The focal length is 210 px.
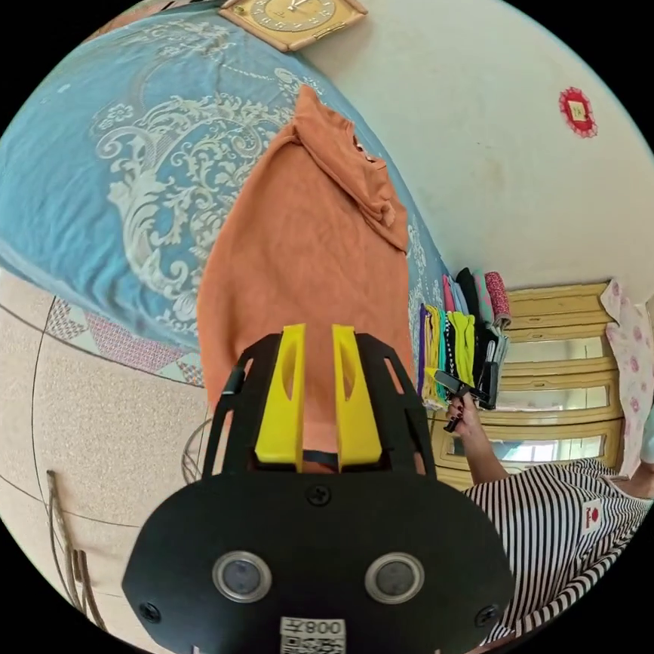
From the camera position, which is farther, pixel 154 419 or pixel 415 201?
pixel 415 201

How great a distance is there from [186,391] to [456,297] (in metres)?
1.606

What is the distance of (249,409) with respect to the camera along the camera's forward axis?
0.237 feet

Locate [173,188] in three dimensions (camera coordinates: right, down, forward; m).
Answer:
(-0.172, -0.160, 0.172)

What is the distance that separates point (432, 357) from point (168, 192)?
33.82 inches

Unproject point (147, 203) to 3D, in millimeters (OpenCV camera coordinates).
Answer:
(-186, -133, 149)

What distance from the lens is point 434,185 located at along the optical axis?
2.929 feet

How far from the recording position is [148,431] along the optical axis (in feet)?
1.646

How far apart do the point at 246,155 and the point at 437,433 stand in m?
2.025

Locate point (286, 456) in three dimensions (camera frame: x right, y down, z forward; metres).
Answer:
(-0.013, 0.041, 0.059)

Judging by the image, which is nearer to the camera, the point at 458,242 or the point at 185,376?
the point at 185,376

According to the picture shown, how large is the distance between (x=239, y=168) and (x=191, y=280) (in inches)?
7.50

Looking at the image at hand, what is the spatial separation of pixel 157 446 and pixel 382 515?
0.852 m

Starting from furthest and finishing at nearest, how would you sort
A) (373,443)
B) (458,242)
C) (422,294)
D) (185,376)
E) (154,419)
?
(458,242)
(422,294)
(185,376)
(154,419)
(373,443)

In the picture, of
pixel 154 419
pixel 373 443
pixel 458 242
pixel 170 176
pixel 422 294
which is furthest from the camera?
pixel 458 242

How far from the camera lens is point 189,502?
38mm

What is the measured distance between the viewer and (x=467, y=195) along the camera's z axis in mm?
880

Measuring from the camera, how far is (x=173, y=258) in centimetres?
17.6

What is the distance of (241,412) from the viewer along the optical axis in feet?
0.233

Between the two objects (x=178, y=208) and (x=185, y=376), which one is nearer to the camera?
(x=178, y=208)

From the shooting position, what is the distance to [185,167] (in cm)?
17.9

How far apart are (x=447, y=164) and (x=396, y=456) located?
4.009 ft

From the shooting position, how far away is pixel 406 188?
2.977ft
